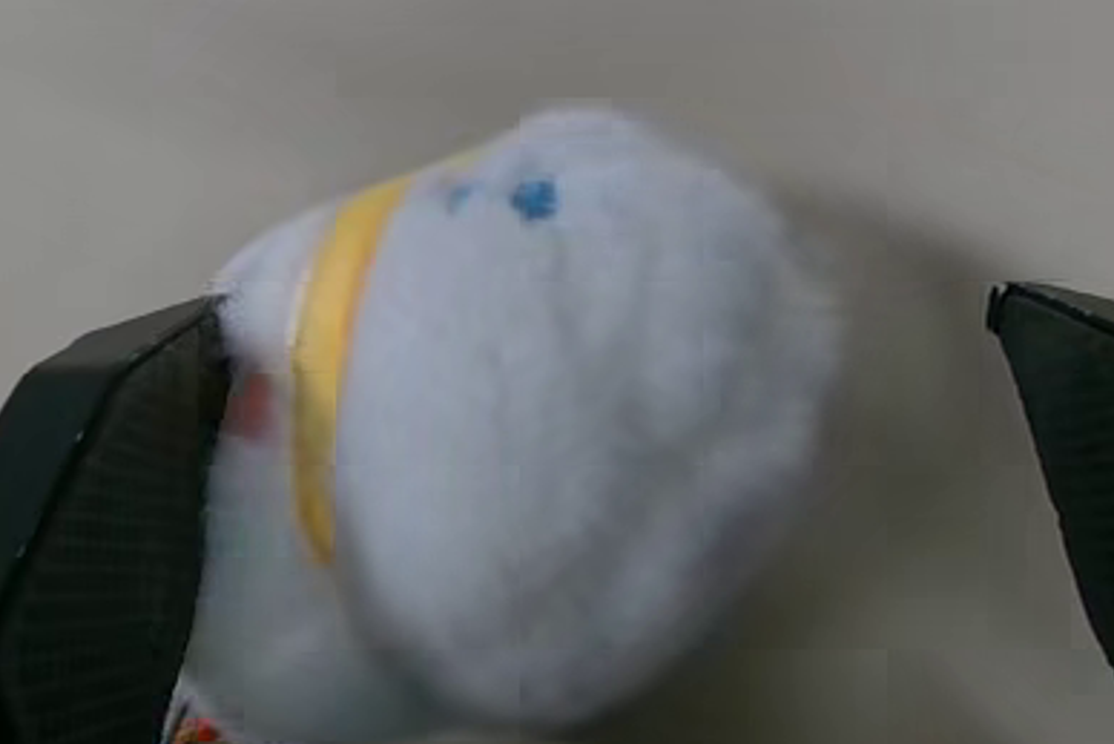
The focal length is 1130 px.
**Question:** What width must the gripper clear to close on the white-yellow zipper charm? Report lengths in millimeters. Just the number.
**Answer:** 48

